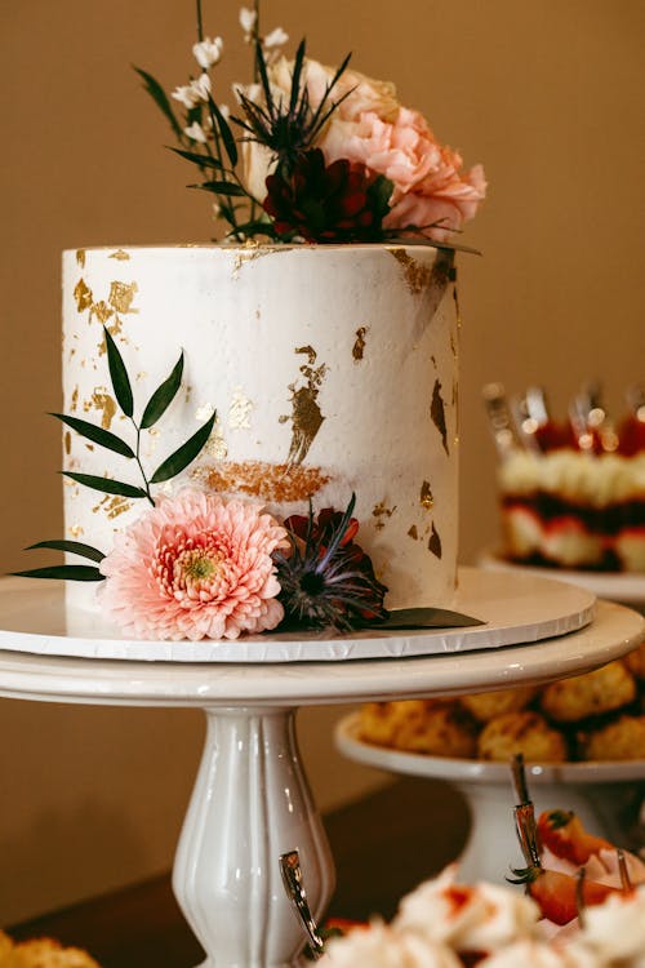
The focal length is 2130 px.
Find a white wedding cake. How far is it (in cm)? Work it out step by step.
Location: (276, 387)
Opposite edges: (63, 318), (454, 445)
Span in pixels = √((454 - 63)² + (445 - 318)²) = 411 px
Physical span ≈ 16.6 cm
Distance = focal length × physical span / span in pixels = 2130 × 16.6 / 411 = 86.0 cm
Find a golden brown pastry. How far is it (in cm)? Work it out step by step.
Location: (590, 693)
Opposite edges: (542, 707), (634, 680)
Span in pixels = √((634 - 542)² + (707 - 680)²) = 96 px
Physical span ≈ 5.5 cm
Distance = focal length × physical span / span in pixels = 2130 × 5.5 / 96 = 122.0 cm
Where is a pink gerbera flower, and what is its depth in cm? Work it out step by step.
Location: (195, 571)
Opposite edges: (103, 586), (283, 544)
Span in pixels = √((283 - 103)² + (586 - 544)²) = 185 px
Physical span ≈ 7.0 cm
Distance = focal length × physical span / span in pixels = 2130 × 7.0 / 185 = 80.6 cm
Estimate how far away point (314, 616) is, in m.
0.817
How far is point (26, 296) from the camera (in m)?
1.350
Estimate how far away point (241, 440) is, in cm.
85.1
